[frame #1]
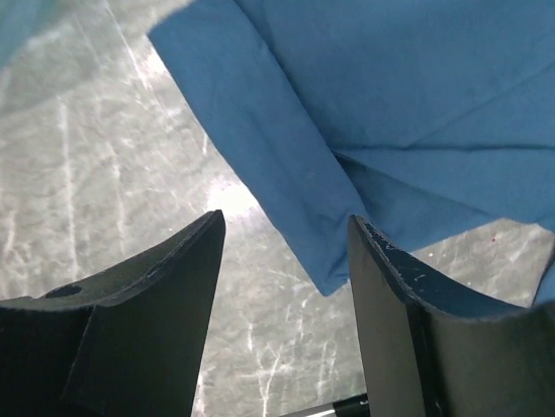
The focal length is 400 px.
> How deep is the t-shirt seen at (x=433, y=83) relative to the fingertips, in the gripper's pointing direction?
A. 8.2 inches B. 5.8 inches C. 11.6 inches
B
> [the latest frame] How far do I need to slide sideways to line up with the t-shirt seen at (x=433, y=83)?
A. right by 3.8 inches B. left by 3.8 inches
A
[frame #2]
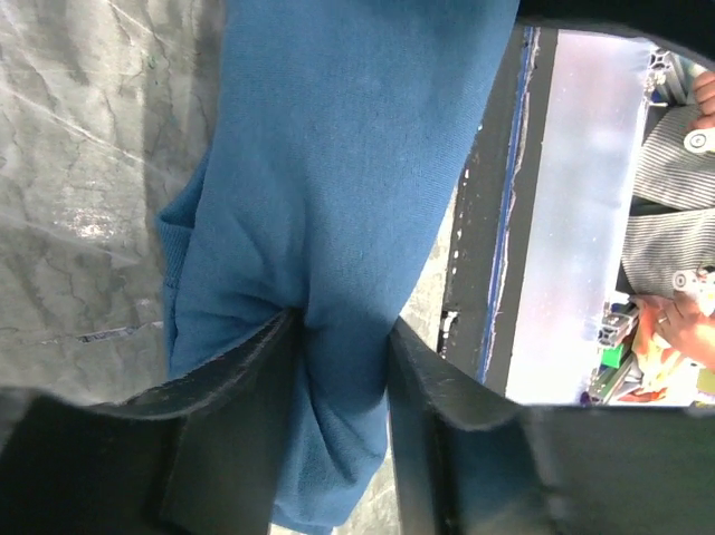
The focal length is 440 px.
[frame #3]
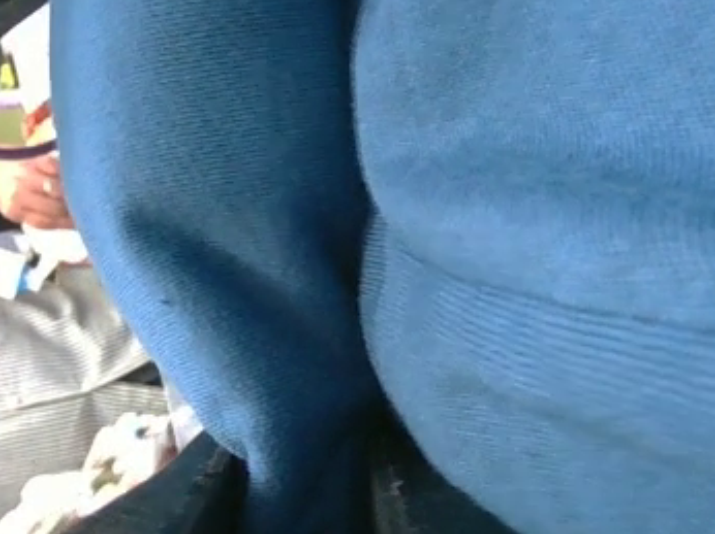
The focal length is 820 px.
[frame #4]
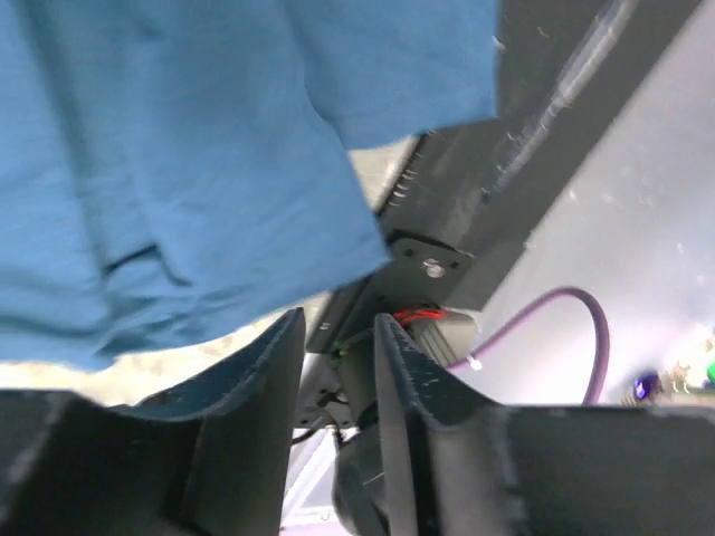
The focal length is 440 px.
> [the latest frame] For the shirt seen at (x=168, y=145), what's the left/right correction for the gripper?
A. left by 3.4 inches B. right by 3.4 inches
A
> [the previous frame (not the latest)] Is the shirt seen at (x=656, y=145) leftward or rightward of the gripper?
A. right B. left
A
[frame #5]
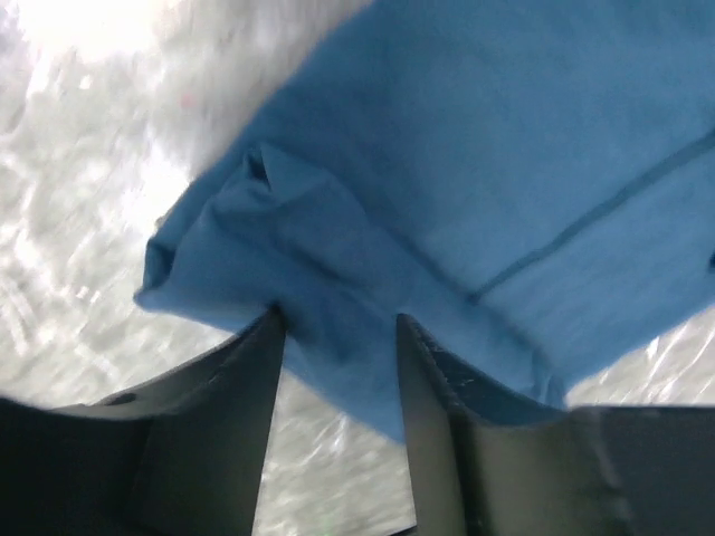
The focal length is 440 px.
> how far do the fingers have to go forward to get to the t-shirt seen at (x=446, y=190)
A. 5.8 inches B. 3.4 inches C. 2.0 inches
C
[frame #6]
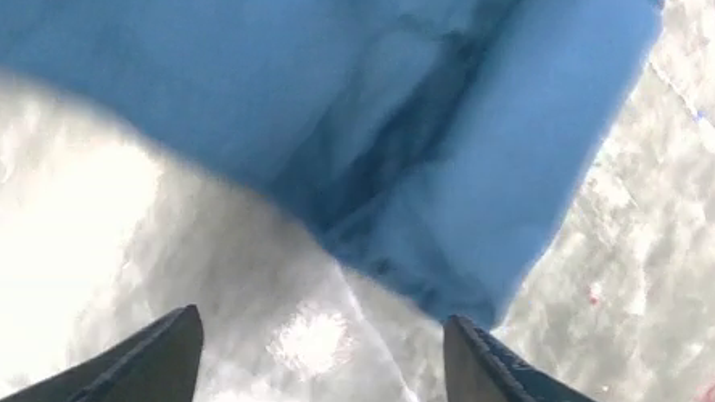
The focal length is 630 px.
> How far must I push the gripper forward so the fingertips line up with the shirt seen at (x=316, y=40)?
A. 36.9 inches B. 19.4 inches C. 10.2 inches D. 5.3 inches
D
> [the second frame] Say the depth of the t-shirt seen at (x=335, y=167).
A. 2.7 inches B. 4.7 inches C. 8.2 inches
B
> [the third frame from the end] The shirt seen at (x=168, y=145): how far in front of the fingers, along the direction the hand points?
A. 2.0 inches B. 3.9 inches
B
